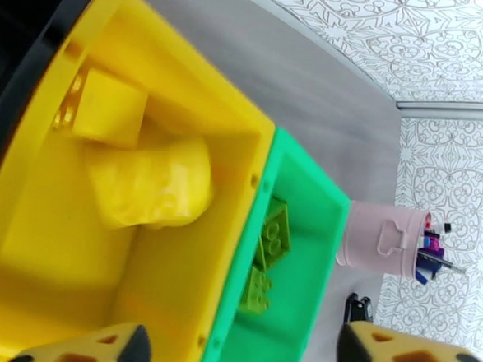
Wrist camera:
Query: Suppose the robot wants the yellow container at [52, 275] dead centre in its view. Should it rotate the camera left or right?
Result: left
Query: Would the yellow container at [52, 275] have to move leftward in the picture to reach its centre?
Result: no
